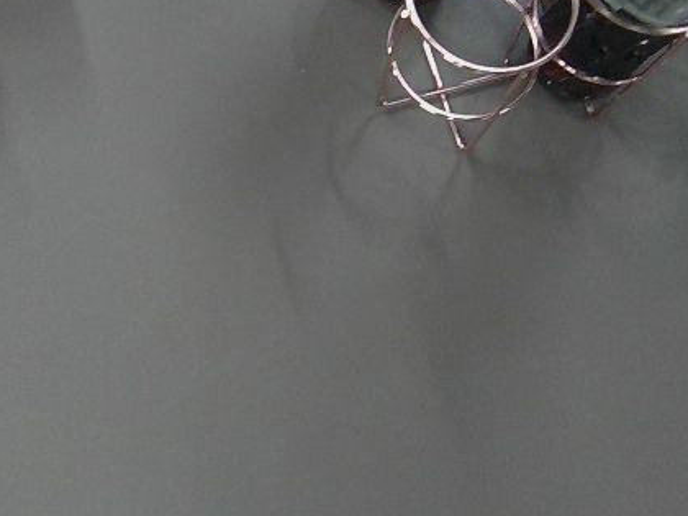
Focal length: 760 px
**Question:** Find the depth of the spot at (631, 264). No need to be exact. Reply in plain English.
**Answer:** The camera is 466 millimetres from the spot at (631, 264).

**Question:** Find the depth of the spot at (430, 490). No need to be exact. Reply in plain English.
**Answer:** The camera is 425 millimetres from the spot at (430, 490).

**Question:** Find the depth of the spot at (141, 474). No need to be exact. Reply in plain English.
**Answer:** The camera is 412 millimetres from the spot at (141, 474).

